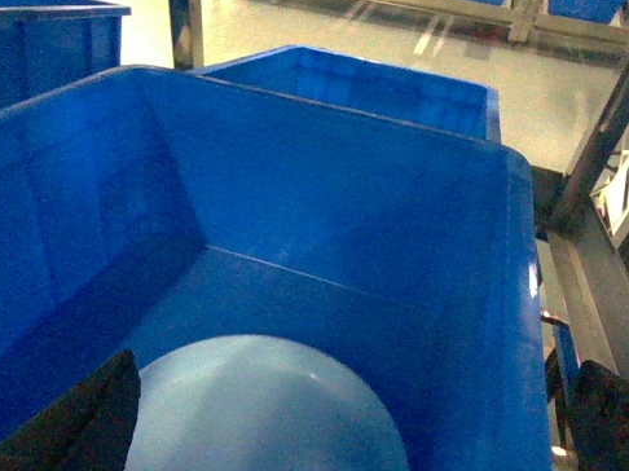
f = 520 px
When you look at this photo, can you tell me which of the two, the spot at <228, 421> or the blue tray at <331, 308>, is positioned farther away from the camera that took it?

The blue tray at <331, 308>

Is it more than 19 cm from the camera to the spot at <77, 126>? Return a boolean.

True

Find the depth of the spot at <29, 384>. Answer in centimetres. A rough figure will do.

34 cm

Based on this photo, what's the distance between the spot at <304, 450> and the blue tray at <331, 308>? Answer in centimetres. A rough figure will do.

15 cm

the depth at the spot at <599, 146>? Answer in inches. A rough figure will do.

30 in

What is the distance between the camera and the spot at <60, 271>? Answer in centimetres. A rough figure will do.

40 cm

